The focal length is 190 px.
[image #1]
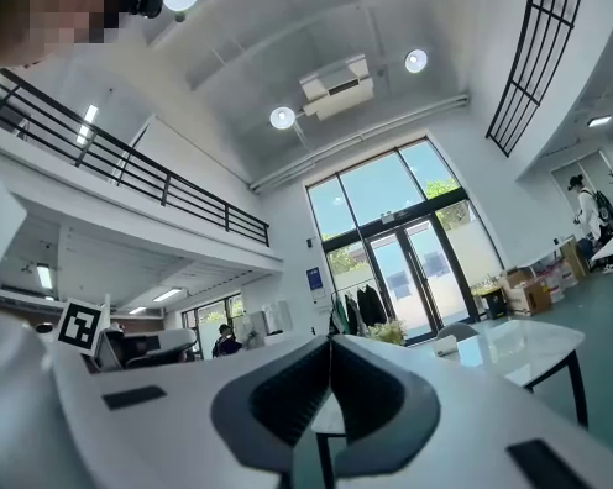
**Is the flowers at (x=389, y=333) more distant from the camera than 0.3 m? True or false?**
true

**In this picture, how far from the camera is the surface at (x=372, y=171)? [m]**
4.58 m

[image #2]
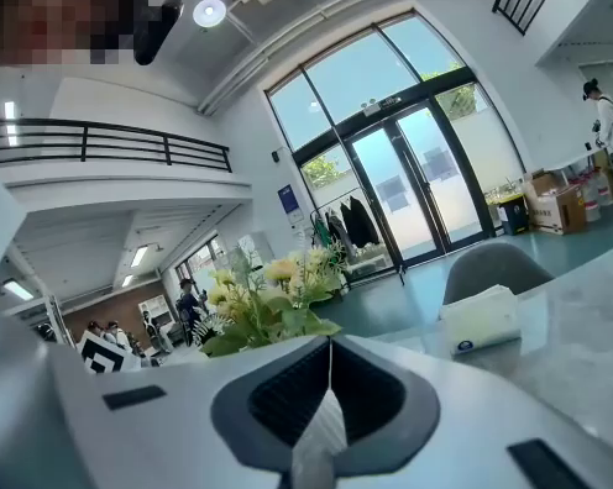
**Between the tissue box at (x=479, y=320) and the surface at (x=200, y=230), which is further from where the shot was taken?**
the surface at (x=200, y=230)

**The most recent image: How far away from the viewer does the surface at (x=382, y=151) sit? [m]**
2.84 m

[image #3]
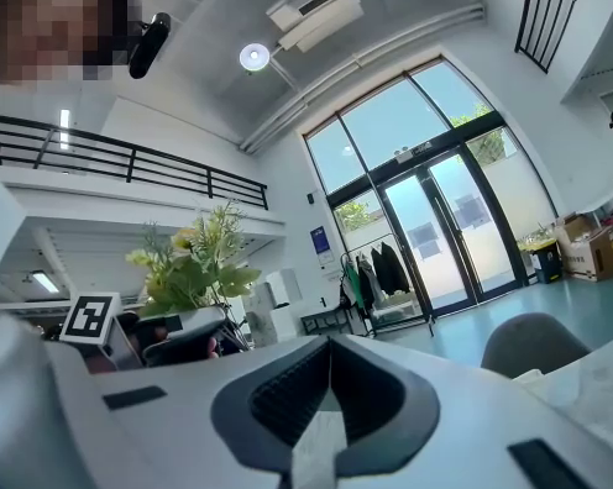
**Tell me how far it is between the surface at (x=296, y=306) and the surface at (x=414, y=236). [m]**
2.44 m

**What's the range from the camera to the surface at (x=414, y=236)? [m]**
2.85 m

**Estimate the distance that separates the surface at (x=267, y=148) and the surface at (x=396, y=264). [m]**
4.04 m

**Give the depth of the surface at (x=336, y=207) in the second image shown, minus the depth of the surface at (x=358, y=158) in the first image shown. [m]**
-1.41 m

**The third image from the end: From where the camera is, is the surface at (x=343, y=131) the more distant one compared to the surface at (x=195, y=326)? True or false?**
false

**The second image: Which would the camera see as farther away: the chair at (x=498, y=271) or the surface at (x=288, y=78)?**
the surface at (x=288, y=78)

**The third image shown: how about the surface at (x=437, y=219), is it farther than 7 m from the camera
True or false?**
false

